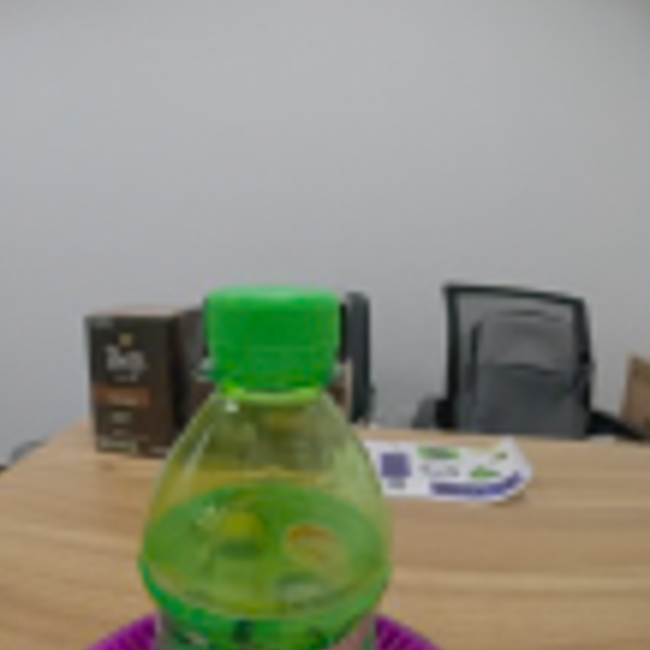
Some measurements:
[request] In the actual world, the point at (x=56, y=14) is how far from the green bottle at (x=259, y=581), in feet? Round it. Leave out the unit.
[reply] 7
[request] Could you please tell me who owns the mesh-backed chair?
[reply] I'm sorry, but the photo doesn't show who owns the chair.
[request] nearer the camera? the point at (x=557, y=98) or the green bottle at (x=259, y=581)
[reply] green bottle at (x=259, y=581)
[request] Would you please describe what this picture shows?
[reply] A clear bottle with a green cap and green contents stands in front of a wooden table, with a dark box, a printed white item and office chairs behind it against a plain pale wall.
[request] Estimate the distance from the camera to the point at (x=241, y=140). Give it in feet. Round it. Leave out the unit.
[reply] 5
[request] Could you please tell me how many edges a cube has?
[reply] Twelve edges.
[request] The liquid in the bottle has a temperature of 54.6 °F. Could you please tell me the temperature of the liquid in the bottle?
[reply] It is 54.6 °F.
[request] What's the distance from my viewpoint to the point at (x=366, y=140), in feet? Round it. Leave out the unit.
[reply] 5
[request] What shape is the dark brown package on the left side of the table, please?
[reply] It is a rectangular box.
